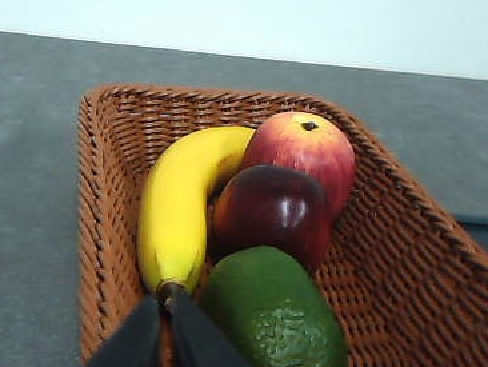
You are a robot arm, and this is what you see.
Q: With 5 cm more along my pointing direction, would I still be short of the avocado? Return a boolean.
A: True
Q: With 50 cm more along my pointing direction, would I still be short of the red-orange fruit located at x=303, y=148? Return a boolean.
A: False
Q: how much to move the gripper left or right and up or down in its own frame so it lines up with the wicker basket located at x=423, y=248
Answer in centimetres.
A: 13.4 right, 8.1 down
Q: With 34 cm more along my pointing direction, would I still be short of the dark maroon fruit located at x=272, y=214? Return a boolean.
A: False
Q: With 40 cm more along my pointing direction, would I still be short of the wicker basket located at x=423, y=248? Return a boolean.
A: False
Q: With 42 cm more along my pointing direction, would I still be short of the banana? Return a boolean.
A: False
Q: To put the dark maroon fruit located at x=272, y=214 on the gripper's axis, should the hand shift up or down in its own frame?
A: down
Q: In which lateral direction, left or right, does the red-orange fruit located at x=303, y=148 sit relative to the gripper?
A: right
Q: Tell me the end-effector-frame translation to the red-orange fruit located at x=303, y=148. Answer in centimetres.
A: 7.9 right, 4.3 down, 23.2 forward
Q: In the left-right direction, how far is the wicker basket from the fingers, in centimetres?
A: 13.4 right
